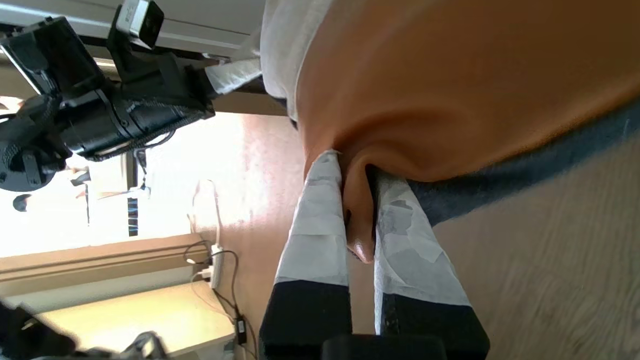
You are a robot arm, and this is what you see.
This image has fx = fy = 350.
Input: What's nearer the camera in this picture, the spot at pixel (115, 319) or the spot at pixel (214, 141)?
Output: the spot at pixel (115, 319)
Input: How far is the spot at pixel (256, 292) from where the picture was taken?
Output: 4.1 ft
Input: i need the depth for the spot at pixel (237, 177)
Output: 4.4 ft
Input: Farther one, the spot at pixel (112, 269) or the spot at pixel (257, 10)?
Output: the spot at pixel (112, 269)
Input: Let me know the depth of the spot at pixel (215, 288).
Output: 5.1 ft
